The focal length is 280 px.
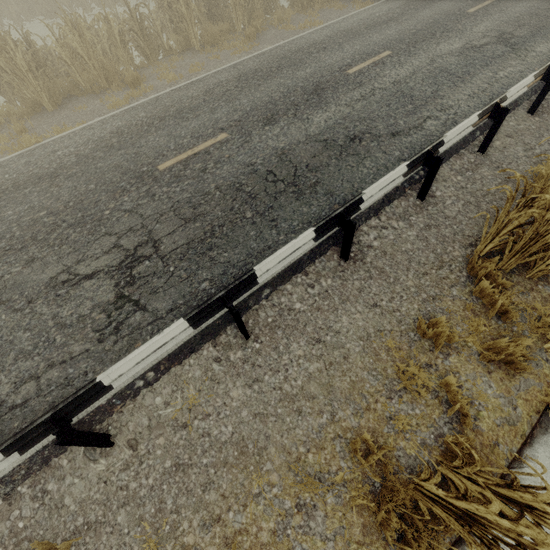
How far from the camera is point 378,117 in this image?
631 cm

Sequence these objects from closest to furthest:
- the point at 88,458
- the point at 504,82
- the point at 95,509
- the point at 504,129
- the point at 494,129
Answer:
the point at 95,509 → the point at 88,458 → the point at 494,129 → the point at 504,129 → the point at 504,82

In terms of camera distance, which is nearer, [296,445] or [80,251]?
[296,445]

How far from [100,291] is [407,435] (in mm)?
4665

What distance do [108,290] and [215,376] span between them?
7.29ft

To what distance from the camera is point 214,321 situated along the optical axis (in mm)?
3953

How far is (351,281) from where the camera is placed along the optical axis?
4.29 meters

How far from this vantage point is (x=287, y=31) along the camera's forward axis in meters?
10.6

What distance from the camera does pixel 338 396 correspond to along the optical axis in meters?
3.40

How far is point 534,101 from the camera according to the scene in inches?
239

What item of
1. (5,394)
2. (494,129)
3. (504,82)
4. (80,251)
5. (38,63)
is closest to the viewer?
(5,394)

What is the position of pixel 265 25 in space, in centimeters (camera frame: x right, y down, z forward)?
(-37, -1019, 1123)

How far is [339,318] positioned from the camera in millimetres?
3967

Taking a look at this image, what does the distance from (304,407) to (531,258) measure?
11.8 ft

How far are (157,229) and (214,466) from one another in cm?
376

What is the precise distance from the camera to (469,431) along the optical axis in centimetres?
312

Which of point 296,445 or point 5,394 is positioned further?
point 5,394

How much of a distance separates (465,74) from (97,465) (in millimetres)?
10877

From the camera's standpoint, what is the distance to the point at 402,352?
3602mm

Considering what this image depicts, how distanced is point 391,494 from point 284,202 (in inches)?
170

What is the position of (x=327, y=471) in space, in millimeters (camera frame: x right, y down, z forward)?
(578, 2146, 3006)

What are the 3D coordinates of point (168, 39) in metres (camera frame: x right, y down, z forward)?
(-4.05, -8.89, 10.40)

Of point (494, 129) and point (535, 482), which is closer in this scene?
point (535, 482)
